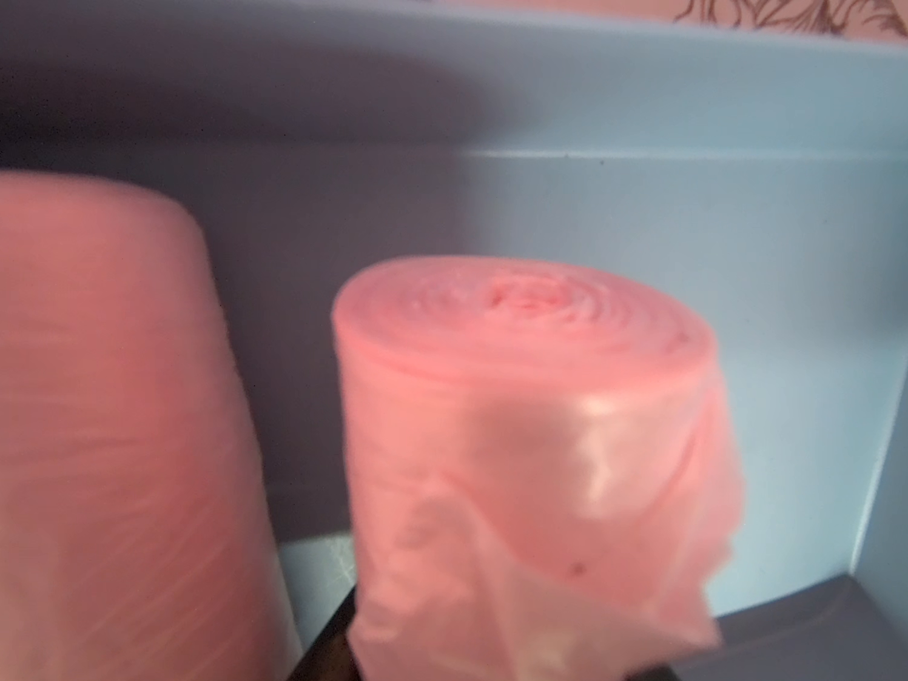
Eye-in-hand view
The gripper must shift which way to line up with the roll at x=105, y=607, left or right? Left
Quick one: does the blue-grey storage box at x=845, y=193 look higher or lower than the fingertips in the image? Higher
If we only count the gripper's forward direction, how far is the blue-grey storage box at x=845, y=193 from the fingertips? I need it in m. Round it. About 0.06m
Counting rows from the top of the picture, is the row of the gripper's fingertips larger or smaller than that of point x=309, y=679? Smaller
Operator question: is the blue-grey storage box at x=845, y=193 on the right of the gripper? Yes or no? Yes
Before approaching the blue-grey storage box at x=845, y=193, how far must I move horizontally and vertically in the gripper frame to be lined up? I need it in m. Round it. 0.10m right, 0.07m up
